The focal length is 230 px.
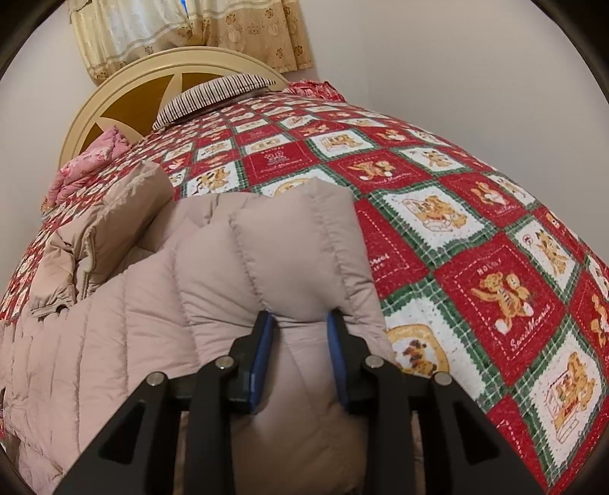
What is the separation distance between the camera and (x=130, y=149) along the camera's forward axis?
2.773 feet

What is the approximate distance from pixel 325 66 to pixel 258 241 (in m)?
1.672

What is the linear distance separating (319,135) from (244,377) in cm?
36.8

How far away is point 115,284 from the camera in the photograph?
135 millimetres

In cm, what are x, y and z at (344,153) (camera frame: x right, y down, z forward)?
(5.7, -14.0, 28.1)

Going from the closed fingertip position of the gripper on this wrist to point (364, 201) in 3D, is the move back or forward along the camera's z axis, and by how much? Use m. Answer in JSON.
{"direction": "forward", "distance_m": 0.075}

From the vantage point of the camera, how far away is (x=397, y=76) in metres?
1.016

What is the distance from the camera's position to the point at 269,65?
107.0 centimetres

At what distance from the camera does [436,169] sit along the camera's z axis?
0.231 meters

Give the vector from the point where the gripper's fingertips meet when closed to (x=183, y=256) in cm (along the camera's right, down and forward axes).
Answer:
(-7.4, -4.0, 0.4)

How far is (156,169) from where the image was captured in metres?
0.178

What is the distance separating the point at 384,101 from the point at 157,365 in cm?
175.9

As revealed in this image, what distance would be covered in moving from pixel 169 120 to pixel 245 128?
69.4 cm

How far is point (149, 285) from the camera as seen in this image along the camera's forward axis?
128mm

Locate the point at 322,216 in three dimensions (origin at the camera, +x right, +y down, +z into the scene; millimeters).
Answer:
(11, -24, 121)

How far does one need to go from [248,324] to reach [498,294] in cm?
16.3

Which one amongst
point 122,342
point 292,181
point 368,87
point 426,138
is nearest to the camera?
point 122,342

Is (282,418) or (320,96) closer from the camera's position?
(282,418)

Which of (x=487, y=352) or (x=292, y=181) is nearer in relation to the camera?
(x=487, y=352)

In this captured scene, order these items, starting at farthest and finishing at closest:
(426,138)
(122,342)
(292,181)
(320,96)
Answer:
1. (320,96)
2. (426,138)
3. (292,181)
4. (122,342)

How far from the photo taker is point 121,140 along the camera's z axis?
0.865 m

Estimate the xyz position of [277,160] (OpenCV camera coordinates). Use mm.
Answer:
(-32, -136, 296)

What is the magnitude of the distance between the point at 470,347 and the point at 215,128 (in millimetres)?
693

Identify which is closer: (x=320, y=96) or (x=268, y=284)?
(x=268, y=284)

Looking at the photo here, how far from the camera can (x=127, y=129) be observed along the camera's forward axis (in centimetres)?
97.1

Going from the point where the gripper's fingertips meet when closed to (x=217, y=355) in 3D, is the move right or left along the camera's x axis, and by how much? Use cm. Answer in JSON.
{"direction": "left", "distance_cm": 4.1}

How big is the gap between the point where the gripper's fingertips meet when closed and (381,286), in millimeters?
58
